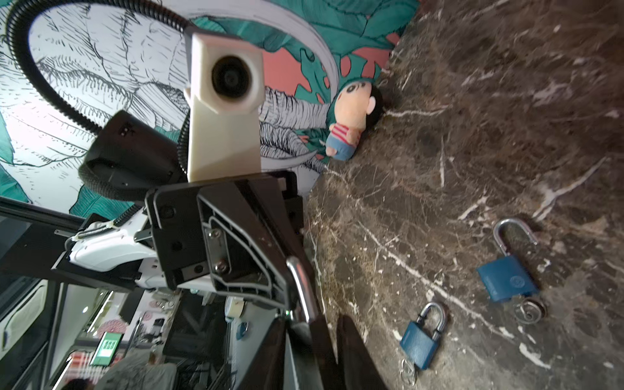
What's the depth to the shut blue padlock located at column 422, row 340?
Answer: 264 mm
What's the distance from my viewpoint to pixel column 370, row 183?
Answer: 464 mm
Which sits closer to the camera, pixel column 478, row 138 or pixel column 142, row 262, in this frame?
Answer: pixel column 478, row 138
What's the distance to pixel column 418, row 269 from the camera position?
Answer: 311 mm
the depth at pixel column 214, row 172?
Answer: 145 mm
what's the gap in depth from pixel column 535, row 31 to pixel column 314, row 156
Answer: 426 mm
